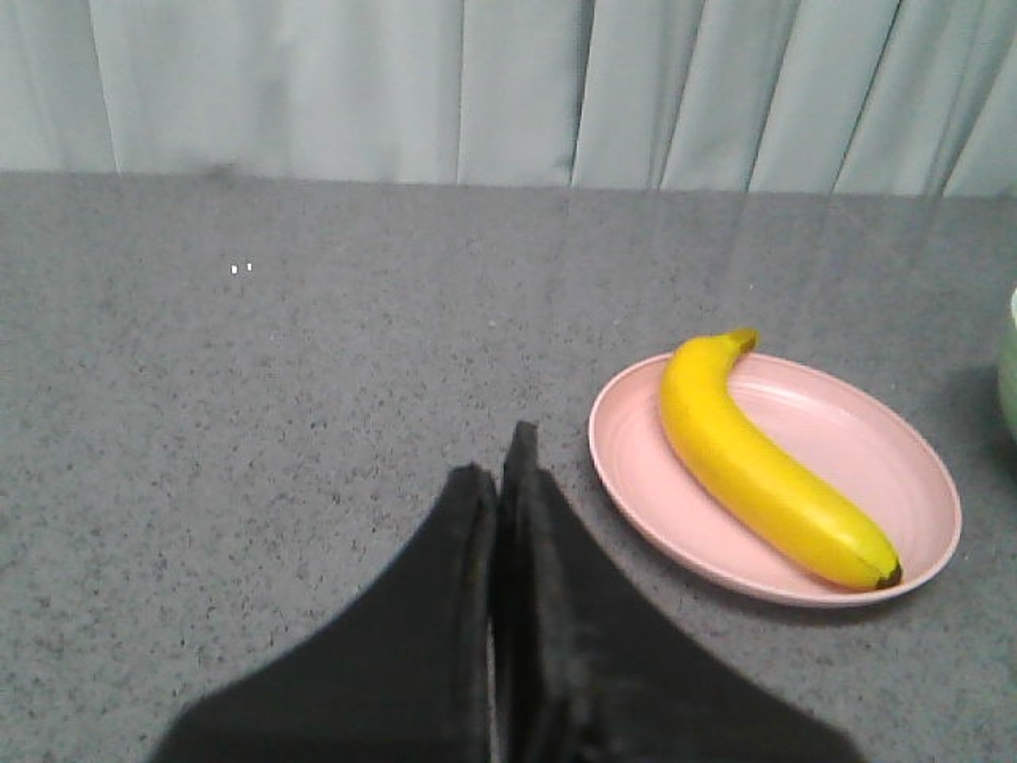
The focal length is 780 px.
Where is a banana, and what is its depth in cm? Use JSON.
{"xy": [792, 509], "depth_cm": 38.9}
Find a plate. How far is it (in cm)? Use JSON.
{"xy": [842, 433], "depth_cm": 48.4}
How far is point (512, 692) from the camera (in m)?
0.090
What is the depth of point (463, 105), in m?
0.736
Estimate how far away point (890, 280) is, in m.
0.683
